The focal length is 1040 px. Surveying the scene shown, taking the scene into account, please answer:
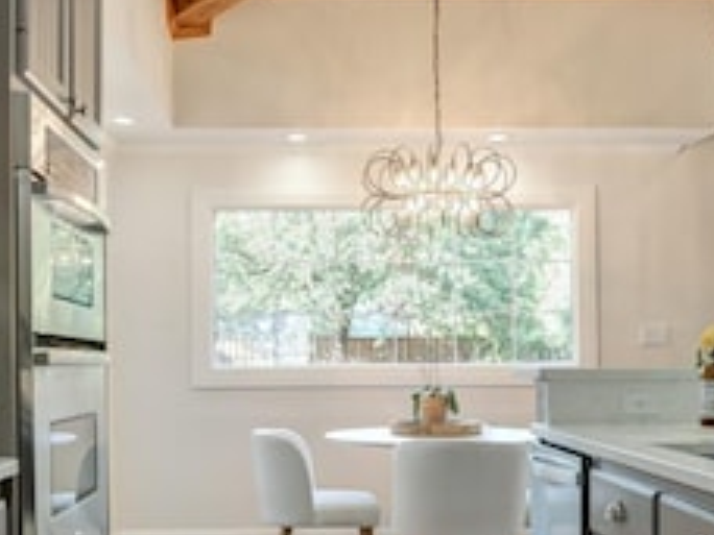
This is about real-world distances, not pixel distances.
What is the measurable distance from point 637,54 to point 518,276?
1.39 metres

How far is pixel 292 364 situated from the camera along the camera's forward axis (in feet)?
19.7

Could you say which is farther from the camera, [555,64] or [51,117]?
[555,64]

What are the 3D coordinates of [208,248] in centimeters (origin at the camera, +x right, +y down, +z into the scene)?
(-85, -10, 597)

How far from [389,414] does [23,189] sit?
163 inches

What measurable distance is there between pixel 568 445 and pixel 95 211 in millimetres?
1384

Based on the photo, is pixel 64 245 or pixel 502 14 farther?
pixel 502 14

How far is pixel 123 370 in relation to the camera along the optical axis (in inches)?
233

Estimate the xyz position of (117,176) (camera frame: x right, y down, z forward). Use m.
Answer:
(-1.37, -0.51, 5.96)

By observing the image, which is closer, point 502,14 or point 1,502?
point 1,502

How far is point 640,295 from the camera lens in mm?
6065

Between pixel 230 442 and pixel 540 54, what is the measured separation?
2.75 metres

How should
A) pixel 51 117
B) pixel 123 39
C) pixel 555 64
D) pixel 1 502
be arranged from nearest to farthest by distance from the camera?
pixel 1 502 → pixel 51 117 → pixel 123 39 → pixel 555 64

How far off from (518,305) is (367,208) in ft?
4.08

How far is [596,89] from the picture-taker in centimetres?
562

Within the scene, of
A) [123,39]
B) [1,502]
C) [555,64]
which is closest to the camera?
[1,502]

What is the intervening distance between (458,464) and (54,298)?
217 centimetres

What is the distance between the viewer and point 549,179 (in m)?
6.08

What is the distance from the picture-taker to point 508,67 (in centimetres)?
563

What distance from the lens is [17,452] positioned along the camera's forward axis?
204 cm

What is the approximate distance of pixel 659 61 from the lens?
18.6ft

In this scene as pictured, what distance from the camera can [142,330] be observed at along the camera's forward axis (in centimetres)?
593

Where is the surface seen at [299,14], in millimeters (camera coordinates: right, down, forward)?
(-311, -1342, 5631)
